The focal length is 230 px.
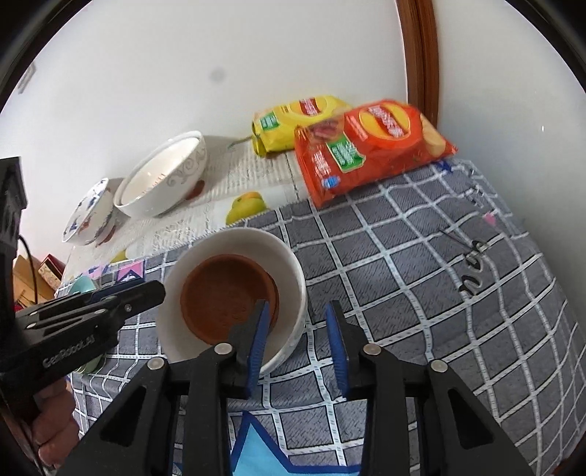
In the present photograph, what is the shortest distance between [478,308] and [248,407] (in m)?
0.200

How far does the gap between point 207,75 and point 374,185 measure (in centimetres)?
35.9

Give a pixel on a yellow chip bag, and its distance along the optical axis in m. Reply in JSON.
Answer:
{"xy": [293, 120], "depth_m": 0.307}

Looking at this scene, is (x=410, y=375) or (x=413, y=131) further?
(x=413, y=131)

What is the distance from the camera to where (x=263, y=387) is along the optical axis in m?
0.150

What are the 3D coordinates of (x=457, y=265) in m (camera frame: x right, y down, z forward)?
(0.137, 0.014, 0.158)

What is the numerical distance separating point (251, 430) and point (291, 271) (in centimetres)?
13.8

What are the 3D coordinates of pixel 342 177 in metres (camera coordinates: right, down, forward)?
(0.046, -0.074, 0.222)

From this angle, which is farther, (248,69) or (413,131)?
(248,69)

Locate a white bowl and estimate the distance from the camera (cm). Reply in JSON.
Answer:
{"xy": [293, 264], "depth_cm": 15.3}

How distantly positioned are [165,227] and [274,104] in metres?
0.304

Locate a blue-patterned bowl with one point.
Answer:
(89, 216)

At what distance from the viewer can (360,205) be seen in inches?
9.51

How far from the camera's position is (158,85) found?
28.2cm

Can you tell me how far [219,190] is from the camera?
323 mm

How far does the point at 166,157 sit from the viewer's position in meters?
0.377

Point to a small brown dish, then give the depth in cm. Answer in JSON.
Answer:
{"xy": [223, 296], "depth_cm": 16.4}

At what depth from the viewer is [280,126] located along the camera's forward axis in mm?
301

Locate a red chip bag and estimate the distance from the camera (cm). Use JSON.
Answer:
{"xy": [366, 146], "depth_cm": 22.2}

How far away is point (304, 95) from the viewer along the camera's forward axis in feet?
1.219

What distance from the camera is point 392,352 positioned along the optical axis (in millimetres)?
139
